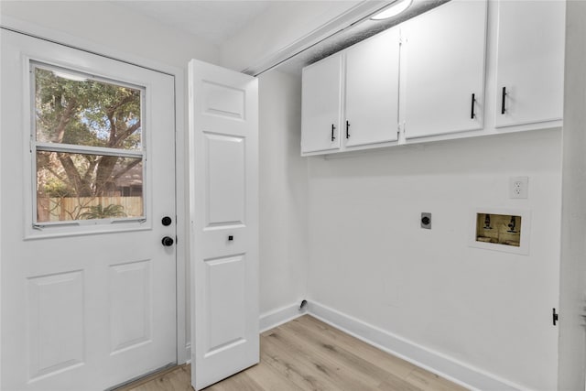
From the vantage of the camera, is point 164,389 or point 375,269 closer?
point 164,389

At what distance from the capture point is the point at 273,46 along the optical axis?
171cm

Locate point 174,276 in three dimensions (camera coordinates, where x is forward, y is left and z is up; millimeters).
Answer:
(2002, 839, -570)

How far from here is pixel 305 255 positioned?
9.39ft

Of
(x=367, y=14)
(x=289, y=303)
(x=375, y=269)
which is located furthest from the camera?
(x=289, y=303)

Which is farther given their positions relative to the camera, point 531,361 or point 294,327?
point 294,327

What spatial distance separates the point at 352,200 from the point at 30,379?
233 centimetres

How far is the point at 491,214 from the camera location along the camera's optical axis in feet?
5.60

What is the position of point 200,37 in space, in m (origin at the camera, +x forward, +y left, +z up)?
(2.08, 0.67, 1.16)

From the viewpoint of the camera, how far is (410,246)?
2.08 meters

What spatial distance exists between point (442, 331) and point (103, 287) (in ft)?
7.26

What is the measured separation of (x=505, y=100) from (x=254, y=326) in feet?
6.75

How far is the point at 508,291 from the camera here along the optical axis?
164 centimetres

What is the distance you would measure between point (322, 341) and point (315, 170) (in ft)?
4.94

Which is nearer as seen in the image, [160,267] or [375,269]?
[160,267]

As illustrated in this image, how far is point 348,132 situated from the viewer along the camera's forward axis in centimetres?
216

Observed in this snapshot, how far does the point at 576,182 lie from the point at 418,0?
5.98 feet

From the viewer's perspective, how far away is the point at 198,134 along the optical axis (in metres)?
1.74

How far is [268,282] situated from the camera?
8.43 feet

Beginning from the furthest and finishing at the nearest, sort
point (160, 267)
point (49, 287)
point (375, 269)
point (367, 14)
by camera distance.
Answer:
point (375, 269), point (160, 267), point (49, 287), point (367, 14)

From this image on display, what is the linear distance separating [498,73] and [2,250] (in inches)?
106

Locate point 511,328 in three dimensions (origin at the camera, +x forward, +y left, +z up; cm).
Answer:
(164, -126, -77)

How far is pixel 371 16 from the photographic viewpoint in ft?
4.31
